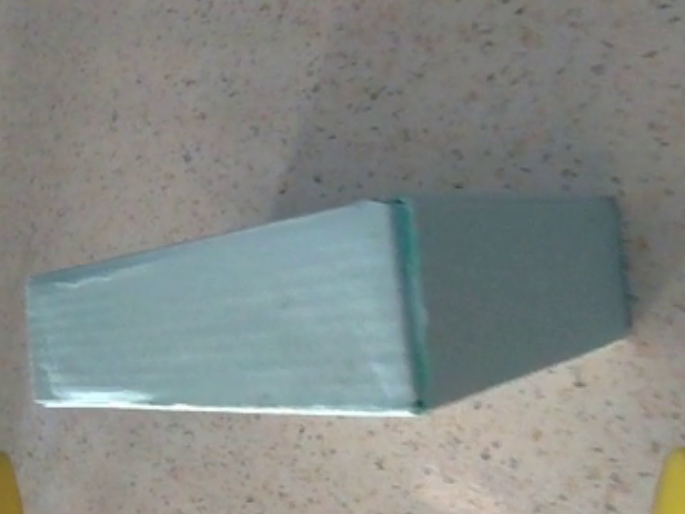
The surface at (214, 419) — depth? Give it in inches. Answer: 13.5 inches.
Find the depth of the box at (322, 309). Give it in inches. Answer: 6.0 inches.
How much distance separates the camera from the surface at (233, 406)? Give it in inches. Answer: 6.8 inches.
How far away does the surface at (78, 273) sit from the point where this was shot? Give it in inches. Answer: 8.4 inches.
